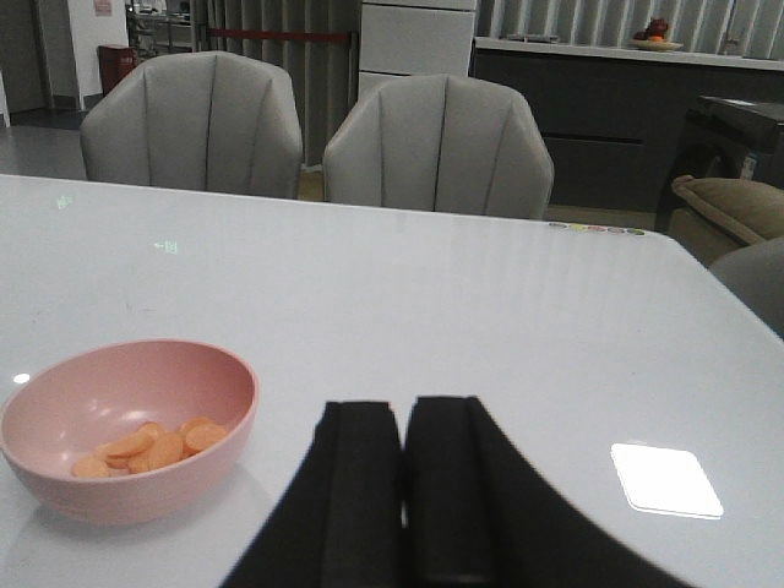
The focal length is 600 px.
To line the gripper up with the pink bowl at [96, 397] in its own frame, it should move 18.7 cm to the left and 13.1 cm down.
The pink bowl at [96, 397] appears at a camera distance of 38.0 cm.
